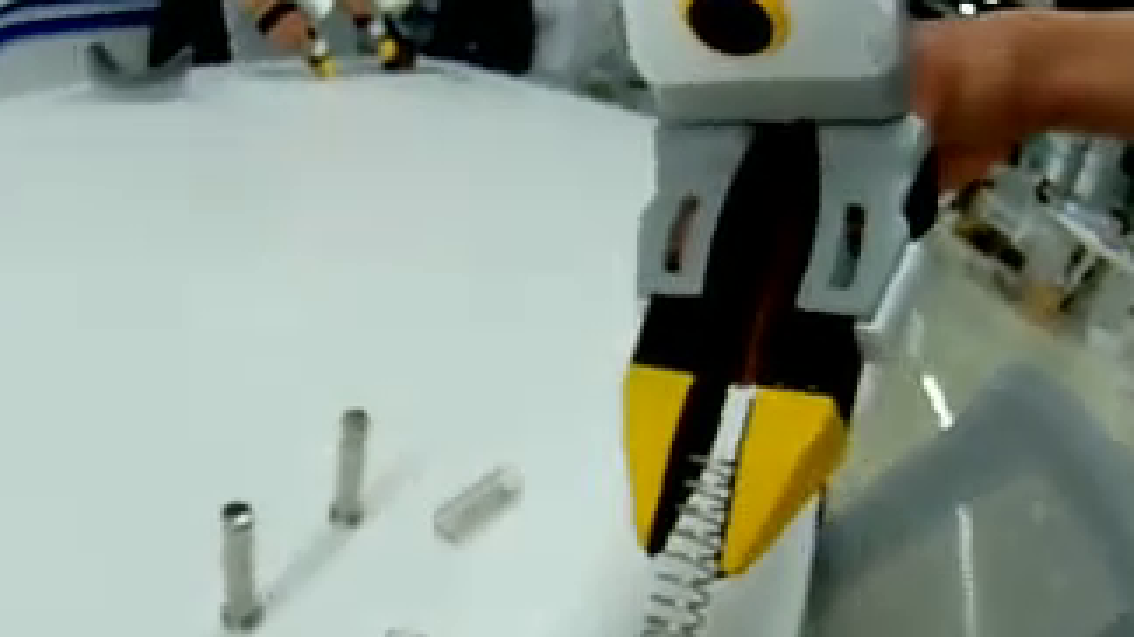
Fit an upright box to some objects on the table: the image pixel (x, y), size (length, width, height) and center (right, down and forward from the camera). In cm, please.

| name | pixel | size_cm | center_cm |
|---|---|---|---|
| metal cylinder | [243, 603] | [1.1, 0.7, 5.7] | [-11.9, 9.4, 24.1] |

